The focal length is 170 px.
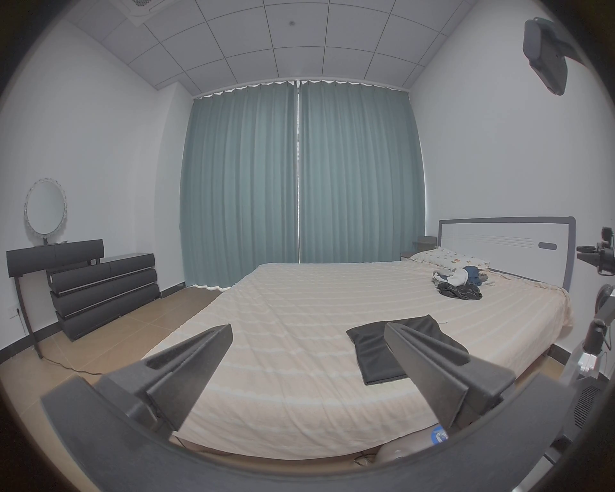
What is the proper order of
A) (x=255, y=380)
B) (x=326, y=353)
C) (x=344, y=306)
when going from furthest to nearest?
(x=344, y=306) > (x=326, y=353) > (x=255, y=380)

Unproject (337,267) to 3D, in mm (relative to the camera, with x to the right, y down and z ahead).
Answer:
(270, 191, 1443)

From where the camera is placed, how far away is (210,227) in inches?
76.45

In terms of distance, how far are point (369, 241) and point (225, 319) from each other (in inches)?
71.01

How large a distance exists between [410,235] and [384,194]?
65.0 centimetres

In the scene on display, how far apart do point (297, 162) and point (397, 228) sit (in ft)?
4.904

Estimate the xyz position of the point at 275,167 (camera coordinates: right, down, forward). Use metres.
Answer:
(-0.374, -0.949, 1.870)

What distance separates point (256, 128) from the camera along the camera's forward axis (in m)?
1.812

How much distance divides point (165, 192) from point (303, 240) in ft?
6.052

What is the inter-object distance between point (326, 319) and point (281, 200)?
1.591m

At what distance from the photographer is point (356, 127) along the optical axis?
5.944 feet

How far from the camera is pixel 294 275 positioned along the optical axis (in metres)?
1.227

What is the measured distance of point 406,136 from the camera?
5.926ft

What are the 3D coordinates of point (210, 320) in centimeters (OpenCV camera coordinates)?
(-35.6, 27.5, 53.3)

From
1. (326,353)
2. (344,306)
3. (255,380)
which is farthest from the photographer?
(344,306)

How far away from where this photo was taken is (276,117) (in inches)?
70.63

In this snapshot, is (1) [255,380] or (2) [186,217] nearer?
(1) [255,380]

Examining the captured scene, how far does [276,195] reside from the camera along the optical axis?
6.245ft

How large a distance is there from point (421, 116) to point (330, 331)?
2772 millimetres

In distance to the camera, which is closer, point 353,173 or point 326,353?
point 326,353

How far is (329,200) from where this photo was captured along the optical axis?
6.278 feet

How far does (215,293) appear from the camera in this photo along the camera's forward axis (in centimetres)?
189.5

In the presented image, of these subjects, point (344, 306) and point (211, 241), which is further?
point (211, 241)
